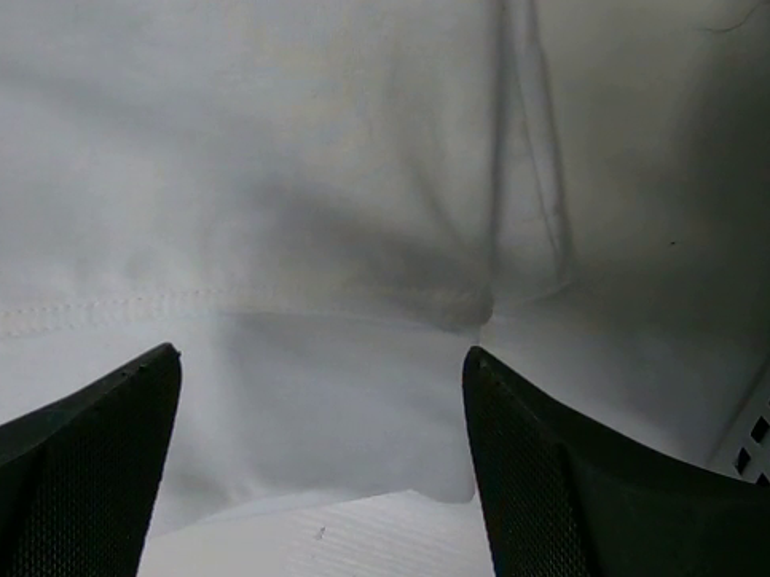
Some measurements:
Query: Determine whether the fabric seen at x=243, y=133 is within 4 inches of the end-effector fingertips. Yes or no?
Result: Yes
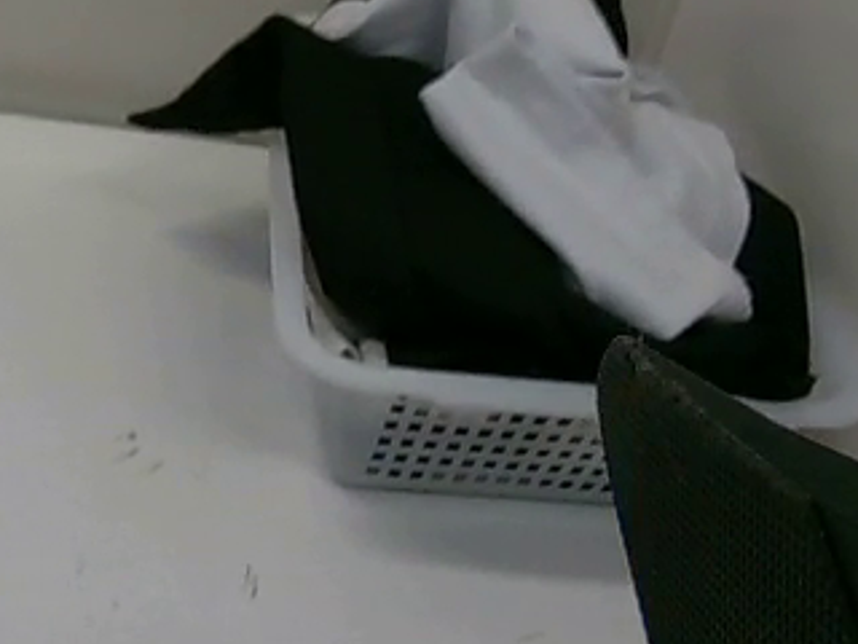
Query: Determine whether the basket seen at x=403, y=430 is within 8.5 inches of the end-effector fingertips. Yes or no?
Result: No
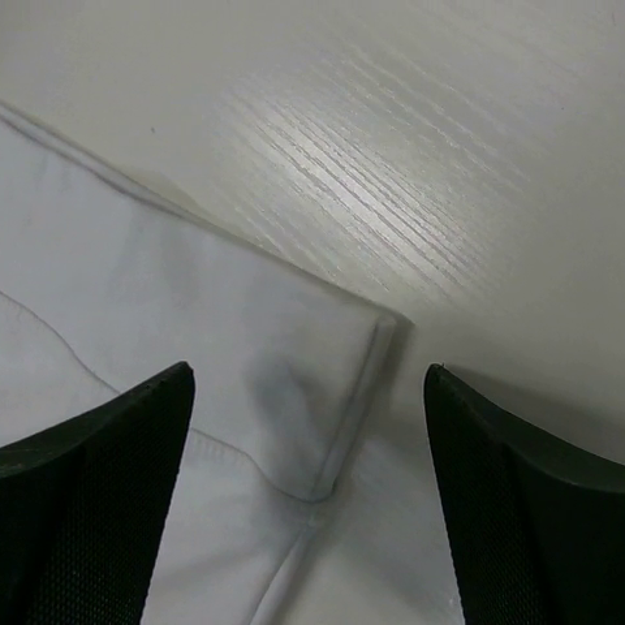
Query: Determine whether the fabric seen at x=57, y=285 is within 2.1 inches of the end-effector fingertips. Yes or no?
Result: No
